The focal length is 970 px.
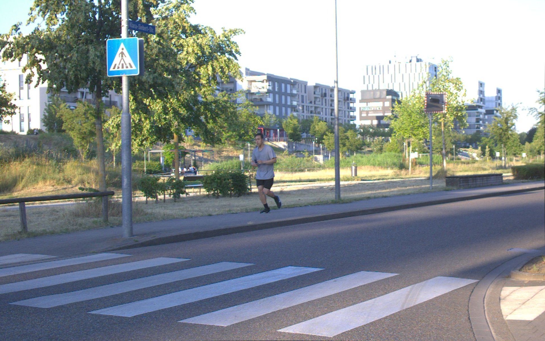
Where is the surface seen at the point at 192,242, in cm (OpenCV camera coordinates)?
(-128, 121, 1586)

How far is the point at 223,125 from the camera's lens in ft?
106

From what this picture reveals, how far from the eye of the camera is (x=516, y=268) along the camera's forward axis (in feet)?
42.0

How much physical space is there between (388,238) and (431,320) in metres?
7.83

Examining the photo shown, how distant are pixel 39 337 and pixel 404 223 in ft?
42.3

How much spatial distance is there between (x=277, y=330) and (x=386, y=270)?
14.0ft

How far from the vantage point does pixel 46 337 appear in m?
7.99

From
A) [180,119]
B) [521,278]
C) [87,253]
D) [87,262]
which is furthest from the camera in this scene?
[180,119]

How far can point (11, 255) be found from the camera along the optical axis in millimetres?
13970

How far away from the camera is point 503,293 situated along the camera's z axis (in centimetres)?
1060

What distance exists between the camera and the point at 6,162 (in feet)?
147

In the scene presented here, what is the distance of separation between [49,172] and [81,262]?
3141 centimetres

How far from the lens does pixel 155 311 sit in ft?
30.5

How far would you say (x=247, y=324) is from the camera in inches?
336

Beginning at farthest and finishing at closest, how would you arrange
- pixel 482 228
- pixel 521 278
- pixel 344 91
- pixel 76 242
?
pixel 344 91 → pixel 482 228 → pixel 76 242 → pixel 521 278

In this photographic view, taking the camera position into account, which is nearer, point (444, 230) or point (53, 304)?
point (53, 304)

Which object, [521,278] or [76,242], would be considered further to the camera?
[76,242]

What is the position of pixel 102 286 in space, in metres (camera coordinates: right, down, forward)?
(-1.90, 1.33, 10.97)

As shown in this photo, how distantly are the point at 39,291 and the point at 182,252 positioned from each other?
3.94 m

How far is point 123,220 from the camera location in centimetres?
1882

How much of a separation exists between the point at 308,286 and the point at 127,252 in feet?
13.7

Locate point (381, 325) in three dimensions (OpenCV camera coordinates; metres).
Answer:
(0.98, 1.41, 8.68)
